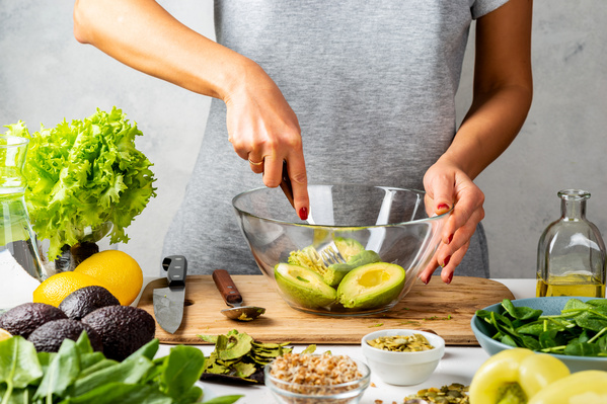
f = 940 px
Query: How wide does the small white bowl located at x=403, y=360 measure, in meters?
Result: 0.074 m
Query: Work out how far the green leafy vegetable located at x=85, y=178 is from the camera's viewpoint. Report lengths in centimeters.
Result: 110.4 cm
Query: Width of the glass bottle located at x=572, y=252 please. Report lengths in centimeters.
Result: 7.8 cm
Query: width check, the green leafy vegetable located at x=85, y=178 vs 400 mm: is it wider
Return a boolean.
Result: false
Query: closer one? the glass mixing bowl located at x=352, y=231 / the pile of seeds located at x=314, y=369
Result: the pile of seeds
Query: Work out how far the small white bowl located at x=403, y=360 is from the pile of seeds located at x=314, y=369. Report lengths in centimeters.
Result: 10.6 cm
